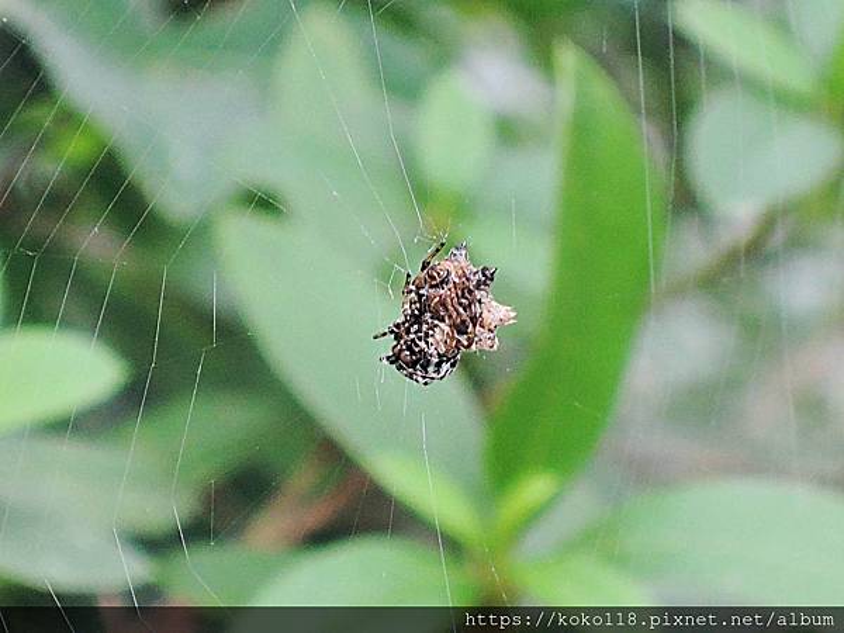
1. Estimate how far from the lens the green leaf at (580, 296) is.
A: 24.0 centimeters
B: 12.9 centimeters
B
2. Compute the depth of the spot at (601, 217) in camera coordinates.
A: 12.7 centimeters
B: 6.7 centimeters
A
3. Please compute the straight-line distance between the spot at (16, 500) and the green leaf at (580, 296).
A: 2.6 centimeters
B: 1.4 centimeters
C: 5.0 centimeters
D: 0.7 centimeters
C
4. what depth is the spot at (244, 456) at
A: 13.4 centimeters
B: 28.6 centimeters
A
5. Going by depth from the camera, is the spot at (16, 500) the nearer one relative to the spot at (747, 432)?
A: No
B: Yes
B
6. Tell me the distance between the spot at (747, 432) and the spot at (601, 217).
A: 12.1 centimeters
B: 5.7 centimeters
B
